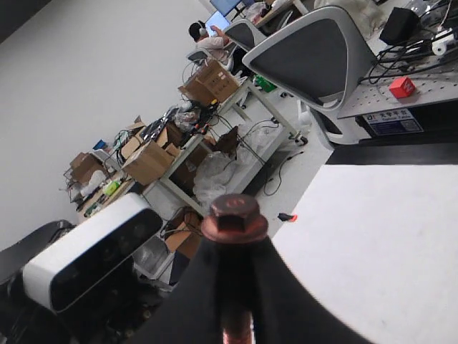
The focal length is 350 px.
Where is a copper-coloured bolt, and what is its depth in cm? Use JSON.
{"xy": [234, 221], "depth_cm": 10.0}
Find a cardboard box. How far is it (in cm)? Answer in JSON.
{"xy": [147, 165], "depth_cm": 224.2}
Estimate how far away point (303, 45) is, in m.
1.17
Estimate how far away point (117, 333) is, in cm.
21.4
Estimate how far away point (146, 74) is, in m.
4.30
